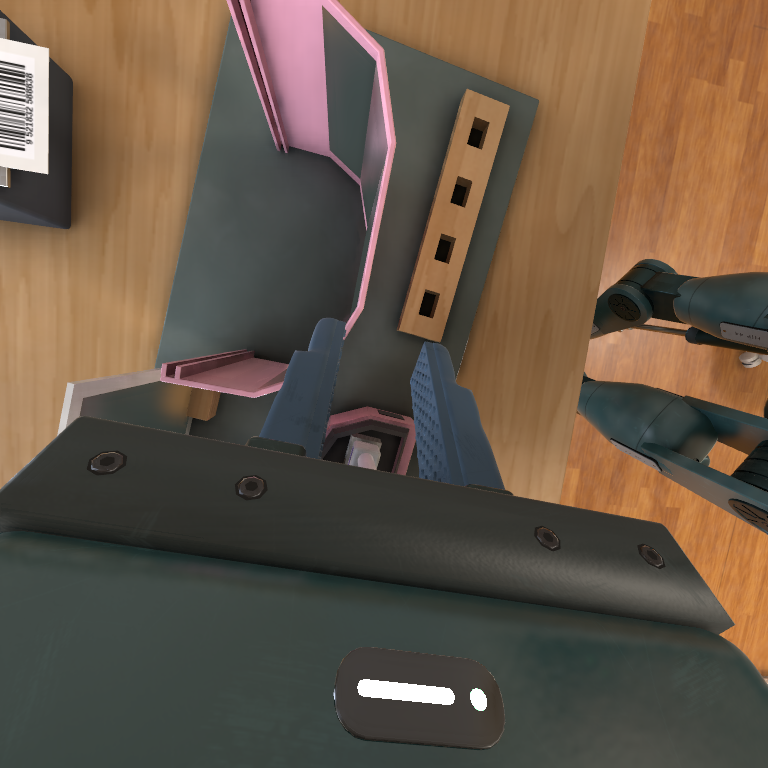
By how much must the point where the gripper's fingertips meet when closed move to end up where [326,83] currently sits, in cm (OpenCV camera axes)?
(-3.3, -17.0, 7.5)

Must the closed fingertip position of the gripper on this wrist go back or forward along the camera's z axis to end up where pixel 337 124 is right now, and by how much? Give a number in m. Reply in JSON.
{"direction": "forward", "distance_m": 0.110}

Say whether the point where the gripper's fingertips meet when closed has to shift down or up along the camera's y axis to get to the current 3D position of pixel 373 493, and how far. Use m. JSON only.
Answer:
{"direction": "down", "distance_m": 0.031}

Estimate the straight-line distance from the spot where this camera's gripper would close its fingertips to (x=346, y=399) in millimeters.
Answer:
207

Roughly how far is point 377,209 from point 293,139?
0.183 metres

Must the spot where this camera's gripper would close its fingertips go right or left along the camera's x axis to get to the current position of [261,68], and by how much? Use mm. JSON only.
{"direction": "left", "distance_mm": 70}

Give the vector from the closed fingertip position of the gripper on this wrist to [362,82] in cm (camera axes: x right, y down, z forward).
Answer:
(-1.0, -14.9, 4.9)

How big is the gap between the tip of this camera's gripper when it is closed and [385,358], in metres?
0.202

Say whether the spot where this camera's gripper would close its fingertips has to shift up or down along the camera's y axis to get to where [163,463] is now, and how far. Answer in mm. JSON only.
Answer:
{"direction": "down", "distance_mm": 25}

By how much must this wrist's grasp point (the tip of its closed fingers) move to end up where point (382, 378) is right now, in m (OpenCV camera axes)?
(0.000, 0.008, 0.204)

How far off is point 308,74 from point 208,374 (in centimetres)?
18.8

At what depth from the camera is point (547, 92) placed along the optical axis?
0.350 m

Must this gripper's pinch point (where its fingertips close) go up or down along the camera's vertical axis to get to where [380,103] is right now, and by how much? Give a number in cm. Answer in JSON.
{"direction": "up", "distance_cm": 12.6}

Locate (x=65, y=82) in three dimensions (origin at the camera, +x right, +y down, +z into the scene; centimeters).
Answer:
(-25.1, -23.8, 29.5)

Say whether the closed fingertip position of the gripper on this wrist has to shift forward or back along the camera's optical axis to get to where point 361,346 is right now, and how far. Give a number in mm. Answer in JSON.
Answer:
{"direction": "forward", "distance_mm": 198}

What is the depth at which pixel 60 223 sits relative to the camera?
0.305m

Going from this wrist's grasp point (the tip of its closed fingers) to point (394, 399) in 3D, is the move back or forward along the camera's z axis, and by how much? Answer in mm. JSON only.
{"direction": "forward", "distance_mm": 208}

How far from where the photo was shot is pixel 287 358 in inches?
13.52

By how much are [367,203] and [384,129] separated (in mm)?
112

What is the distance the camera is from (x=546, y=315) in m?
0.379
